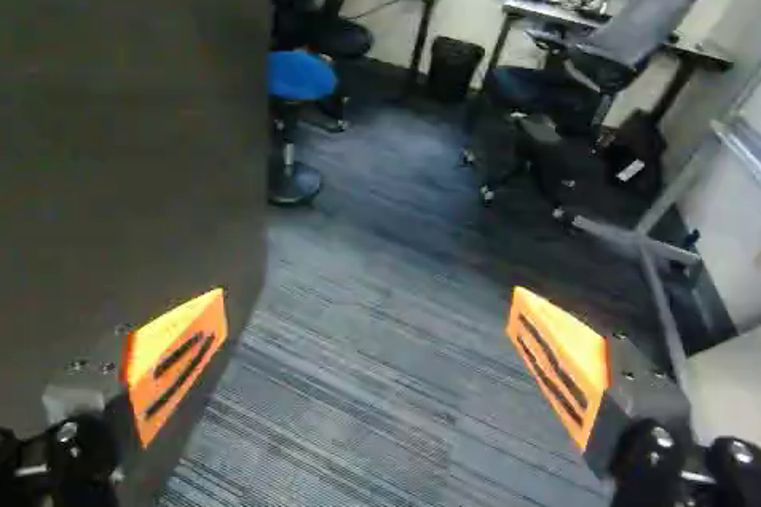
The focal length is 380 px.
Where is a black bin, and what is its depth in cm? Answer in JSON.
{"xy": [457, 59], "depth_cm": 263.6}
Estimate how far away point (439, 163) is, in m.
2.12
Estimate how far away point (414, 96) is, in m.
2.83
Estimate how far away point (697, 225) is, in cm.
176.1
